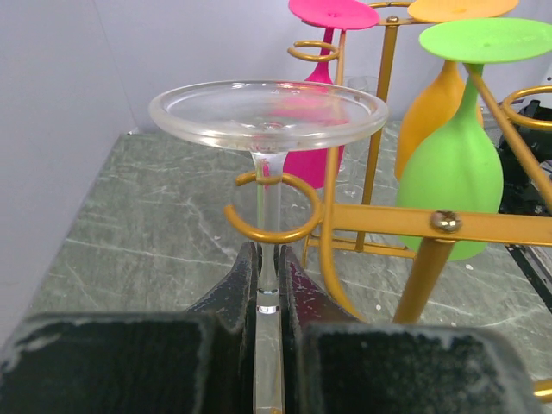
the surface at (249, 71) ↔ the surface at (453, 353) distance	79.0 cm.
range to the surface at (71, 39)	58.5 cm.
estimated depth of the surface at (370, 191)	38.7 cm.
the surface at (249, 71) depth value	75.0 cm.
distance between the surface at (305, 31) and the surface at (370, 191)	46.9 cm.
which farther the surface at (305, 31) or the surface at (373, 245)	The surface at (305, 31).
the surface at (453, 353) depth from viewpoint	3.2 cm.
